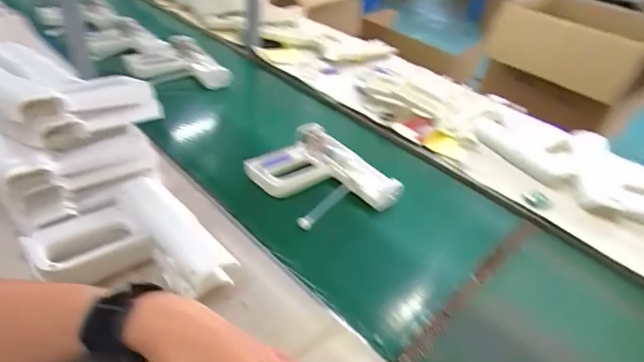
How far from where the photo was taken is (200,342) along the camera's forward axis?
11.25 inches

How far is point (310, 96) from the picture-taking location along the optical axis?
3.296 ft

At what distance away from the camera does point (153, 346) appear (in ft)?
0.95

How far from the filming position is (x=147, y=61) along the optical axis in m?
1.02

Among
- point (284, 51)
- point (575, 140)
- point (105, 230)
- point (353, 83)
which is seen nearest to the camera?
point (105, 230)

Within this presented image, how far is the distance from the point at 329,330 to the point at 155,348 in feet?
0.82

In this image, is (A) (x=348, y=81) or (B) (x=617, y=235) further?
(A) (x=348, y=81)

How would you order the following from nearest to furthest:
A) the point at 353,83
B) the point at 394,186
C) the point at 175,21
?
the point at 394,186, the point at 353,83, the point at 175,21

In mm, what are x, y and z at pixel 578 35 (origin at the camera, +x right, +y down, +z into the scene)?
(752, -427, 1210)

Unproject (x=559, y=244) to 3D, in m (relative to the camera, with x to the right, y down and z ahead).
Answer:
(0.362, 0.097, 0.629)

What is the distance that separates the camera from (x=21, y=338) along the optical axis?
0.33 meters

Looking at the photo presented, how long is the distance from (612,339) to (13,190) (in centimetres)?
81.2

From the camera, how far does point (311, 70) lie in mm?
1098

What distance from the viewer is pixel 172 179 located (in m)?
0.65

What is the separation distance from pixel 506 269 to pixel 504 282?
0.02 meters

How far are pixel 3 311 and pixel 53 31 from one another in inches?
40.40

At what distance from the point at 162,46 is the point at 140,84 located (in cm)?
51.9

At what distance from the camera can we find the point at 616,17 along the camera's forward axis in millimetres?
1405

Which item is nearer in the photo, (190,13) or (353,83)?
(353,83)

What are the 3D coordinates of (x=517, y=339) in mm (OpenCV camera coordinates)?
(282, 229, 595)

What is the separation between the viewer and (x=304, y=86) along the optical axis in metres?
1.02

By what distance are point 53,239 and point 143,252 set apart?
0.11m

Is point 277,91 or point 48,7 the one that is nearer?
point 277,91
